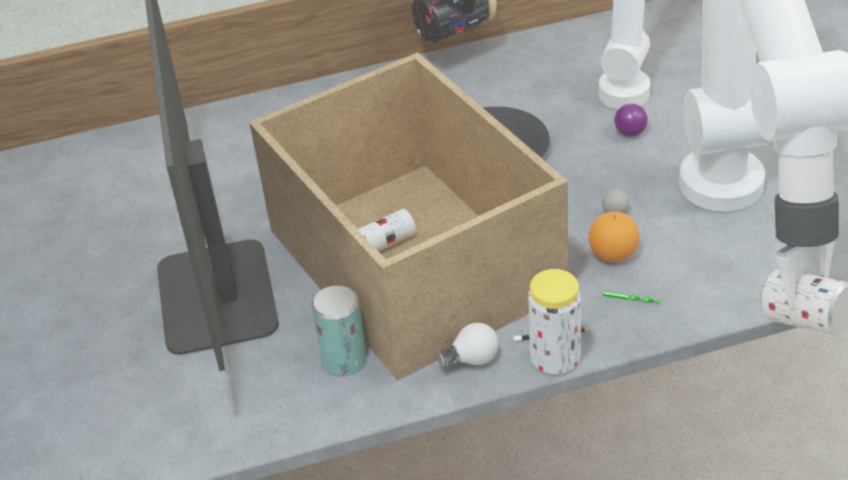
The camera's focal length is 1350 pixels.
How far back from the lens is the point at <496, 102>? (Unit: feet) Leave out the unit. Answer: 7.9
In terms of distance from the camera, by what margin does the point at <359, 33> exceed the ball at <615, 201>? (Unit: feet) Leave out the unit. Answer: 1.1
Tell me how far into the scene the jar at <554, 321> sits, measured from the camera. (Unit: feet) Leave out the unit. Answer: 6.0
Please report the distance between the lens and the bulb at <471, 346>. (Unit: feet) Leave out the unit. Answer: 6.2
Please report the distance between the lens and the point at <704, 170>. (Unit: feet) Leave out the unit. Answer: 7.0
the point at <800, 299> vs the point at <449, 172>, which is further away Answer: point at <449, 172>
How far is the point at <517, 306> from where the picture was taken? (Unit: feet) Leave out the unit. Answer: 6.5
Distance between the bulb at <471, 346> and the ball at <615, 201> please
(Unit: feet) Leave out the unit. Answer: 1.3
